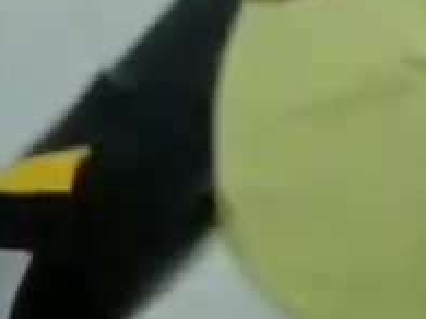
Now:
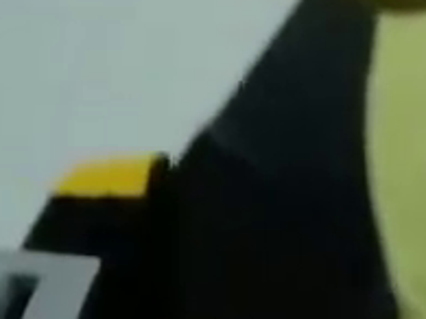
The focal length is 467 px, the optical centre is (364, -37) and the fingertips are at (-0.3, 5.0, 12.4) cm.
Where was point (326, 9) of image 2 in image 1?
out of view
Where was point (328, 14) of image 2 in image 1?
out of view
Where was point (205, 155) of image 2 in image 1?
[98, 89]
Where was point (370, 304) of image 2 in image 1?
[185, 192]
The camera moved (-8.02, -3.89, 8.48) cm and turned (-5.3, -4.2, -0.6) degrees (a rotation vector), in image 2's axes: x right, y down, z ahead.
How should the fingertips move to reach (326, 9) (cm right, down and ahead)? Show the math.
Match in image 1: out of view, so can't triangulate
Estimated depth ≈ 29.8 cm
Right of the camera = (x - centre x) × depth / focal length = (326 - 364) × 29.8 / 467 = -2.4 cm
Down from the camera = (y - centre y) × depth / focal length = (9 - (-37)) × 29.8 / 467 = 2.9 cm
Offset = (right, down, depth) - fingertips = (-2.4, 2.9, 29.8) - (-0.3, 5.0, 12.4) = (-2.1, -2.1, 17.4) cm
Is that point where the fingertips would close? no
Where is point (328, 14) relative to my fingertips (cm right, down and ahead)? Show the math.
Match in image 1: out of view, so can't triangulate
Estimated depth ≈ 29.6 cm
Right of the camera = (x - centre x) × depth / focal length = (328 - 364) × 29.6 / 467 = -2.3 cm
Down from the camera = (y - centre y) × depth / focal length = (14 - (-37)) × 29.6 / 467 = 3.2 cm
Offset = (right, down, depth) - fingertips = (-2.3, 3.2, 29.6) - (-0.3, 5.0, 12.4) = (-2.0, -1.8, 17.2) cm
Is that point where the fingertips would close? no
